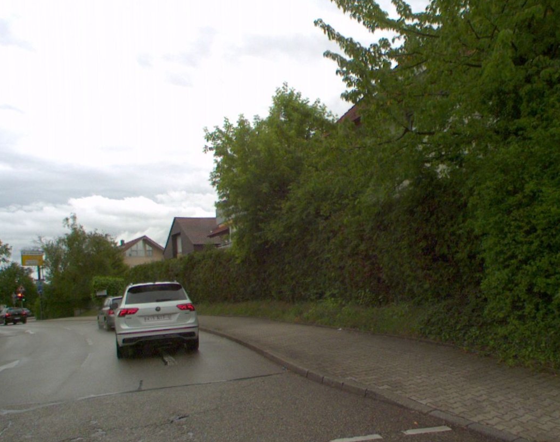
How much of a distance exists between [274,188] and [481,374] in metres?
13.9

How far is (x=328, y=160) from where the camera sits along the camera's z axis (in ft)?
32.5

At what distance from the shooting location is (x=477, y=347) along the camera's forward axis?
786cm

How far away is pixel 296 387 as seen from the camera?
692cm

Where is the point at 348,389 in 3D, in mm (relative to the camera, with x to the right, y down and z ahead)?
(905, 2166, 6530)

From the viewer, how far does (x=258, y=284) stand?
21.9 meters

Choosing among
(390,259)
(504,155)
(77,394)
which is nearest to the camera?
(77,394)

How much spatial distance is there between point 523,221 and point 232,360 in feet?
19.1

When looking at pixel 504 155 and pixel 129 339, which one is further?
pixel 129 339

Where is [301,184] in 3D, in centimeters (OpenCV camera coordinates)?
(85, -126, 1924)

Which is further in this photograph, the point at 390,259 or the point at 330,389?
the point at 390,259

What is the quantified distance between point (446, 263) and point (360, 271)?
3850 mm

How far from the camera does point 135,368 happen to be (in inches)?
388

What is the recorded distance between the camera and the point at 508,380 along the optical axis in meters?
6.25

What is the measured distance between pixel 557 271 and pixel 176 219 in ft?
194

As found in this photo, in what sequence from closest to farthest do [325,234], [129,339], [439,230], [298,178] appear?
[439,230]
[129,339]
[325,234]
[298,178]

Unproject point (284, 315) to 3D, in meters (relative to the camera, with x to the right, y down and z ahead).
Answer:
(0.20, 3.18, 17.38)

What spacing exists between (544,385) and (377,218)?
6.68m

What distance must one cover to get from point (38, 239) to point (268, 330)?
51801mm

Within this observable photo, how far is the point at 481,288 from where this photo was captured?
25.2ft

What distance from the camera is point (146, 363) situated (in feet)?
34.1

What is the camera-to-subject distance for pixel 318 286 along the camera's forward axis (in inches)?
653

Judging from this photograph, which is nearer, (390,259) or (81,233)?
(390,259)
